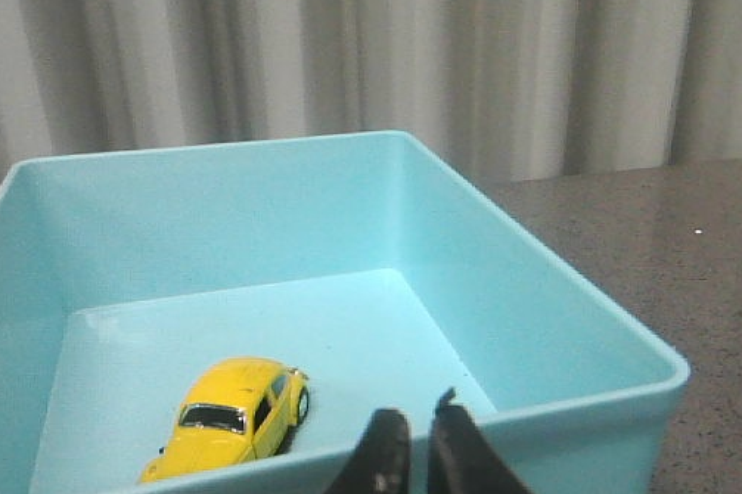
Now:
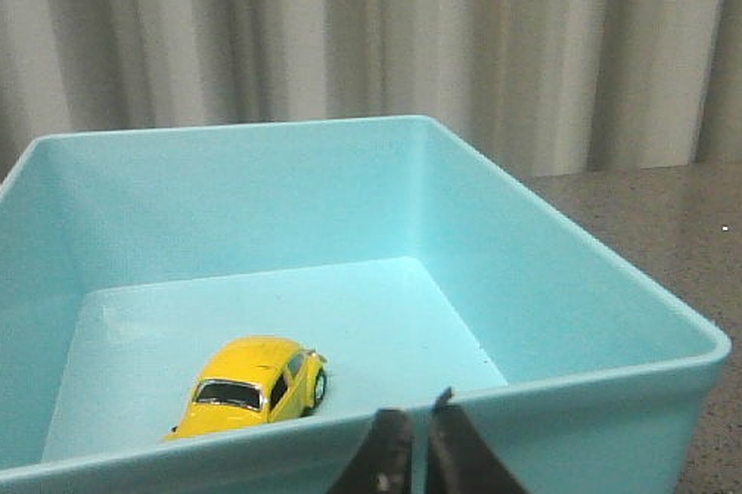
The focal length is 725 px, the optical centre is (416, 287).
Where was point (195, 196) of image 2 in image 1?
[176, 215]
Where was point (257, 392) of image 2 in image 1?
[241, 416]
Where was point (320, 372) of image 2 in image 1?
[303, 390]
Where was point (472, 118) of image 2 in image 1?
[450, 122]
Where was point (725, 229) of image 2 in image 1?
[698, 232]
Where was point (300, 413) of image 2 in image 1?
[283, 433]
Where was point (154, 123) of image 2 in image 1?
[134, 140]
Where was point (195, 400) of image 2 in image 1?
[180, 424]
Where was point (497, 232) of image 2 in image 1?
[474, 248]
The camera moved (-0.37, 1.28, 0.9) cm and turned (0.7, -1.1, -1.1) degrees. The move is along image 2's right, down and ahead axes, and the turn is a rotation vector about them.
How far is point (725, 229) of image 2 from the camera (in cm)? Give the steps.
Match in image 1: (698, 232)
Lens distortion: small
Corrected for the turn = (698, 232) rotated by (-0.7, 1.1, 1.1) degrees = (715, 246)
Shift in y = 246 - 229 = 17 px
Pixels from centre = 246 - 287 = -41 px
Depth = (focal length × move down - pixels from centre × move ahead) / shift = (725 × 1.28 - (-41) × 0.9) / 17 = (928 - (-36.9)) / 17 = 964.9 / 17 = 56.8 cm
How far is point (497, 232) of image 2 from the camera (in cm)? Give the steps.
Match in image 1: (474, 248)
Lens distortion: small
Corrected for the turn = (474, 248) rotated by (-0.7, 1.1, 1.1) degrees = (489, 258)
Shift in y = 258 - 232 = 26 px
Pixels from centre = 258 - 287 = -29 px
Depth = (focal length × move down - pixels from centre × move ahead) / shift = (725 × 1.28 - (-29) × 0.9) / 26 = (928 - (-26.1)) / 26 = 954.1 / 26 = 36.7 cm
